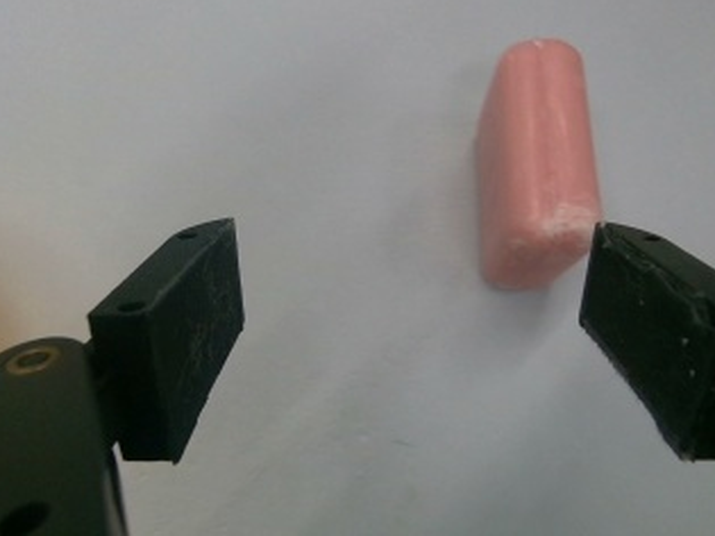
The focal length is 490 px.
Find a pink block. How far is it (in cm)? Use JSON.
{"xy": [534, 162], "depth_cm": 15.6}
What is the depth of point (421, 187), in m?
0.212
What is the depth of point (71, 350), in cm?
7.2
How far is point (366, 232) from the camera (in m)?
0.205
